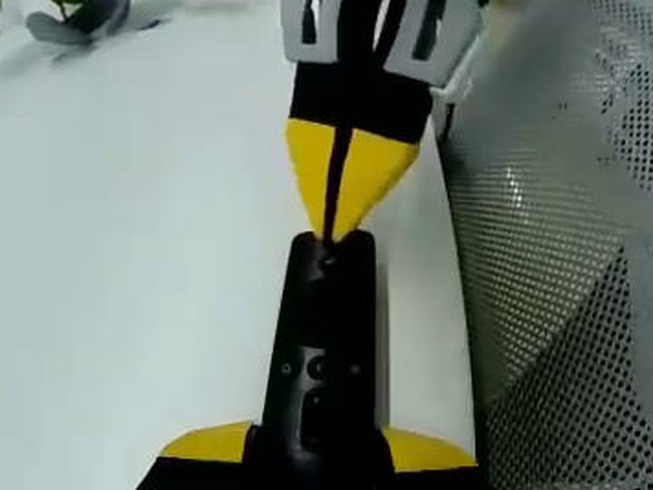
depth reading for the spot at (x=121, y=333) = 0.15 meters
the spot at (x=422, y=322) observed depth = 0.16 meters
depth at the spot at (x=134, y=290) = 0.17 meters
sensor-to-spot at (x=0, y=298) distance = 0.16 meters
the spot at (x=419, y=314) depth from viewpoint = 0.16 meters
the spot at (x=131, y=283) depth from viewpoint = 0.17 meters
